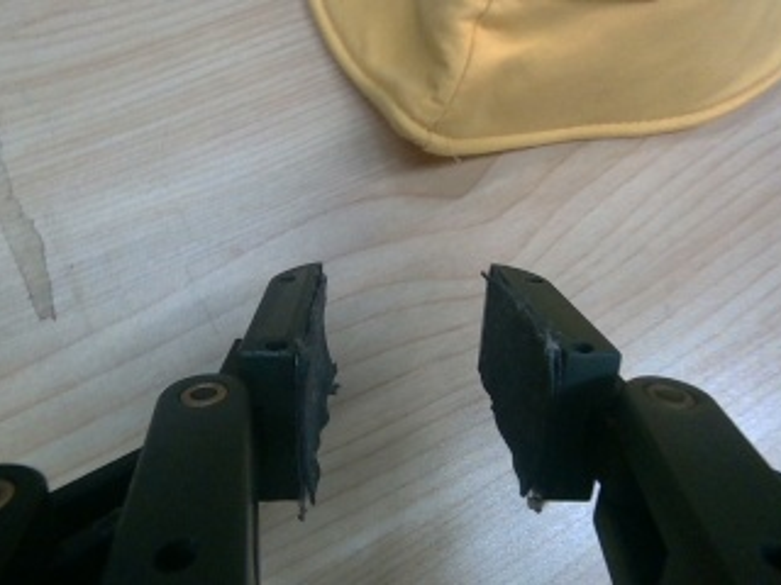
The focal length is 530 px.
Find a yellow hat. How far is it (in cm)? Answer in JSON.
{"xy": [491, 76], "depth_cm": 12.8}
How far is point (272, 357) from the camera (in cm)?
7.7
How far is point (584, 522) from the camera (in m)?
0.135
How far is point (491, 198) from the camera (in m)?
0.156
